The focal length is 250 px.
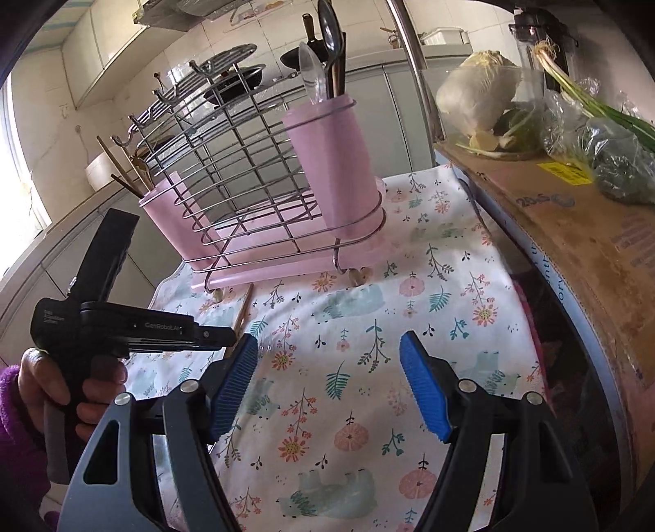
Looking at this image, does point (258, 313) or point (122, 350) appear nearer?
point (122, 350)

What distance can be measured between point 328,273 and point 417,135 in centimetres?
85.6

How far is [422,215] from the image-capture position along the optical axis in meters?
0.29

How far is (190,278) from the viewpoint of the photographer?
374 mm

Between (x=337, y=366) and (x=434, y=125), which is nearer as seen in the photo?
(x=337, y=366)

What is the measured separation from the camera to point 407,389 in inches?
6.09

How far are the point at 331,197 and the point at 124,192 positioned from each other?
1.14m

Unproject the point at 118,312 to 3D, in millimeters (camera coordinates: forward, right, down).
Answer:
(120, -136, 27)

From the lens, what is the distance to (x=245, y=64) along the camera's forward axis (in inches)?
42.21

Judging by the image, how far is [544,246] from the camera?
0.17 meters

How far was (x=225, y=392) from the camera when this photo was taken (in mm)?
76

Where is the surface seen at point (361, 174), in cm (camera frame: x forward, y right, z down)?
(19.5, 2.7, -7.8)

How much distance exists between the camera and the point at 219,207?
109.8cm

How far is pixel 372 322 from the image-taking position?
0.679 ft

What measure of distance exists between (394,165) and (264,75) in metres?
0.98

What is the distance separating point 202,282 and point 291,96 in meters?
0.82

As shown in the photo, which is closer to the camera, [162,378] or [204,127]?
[162,378]
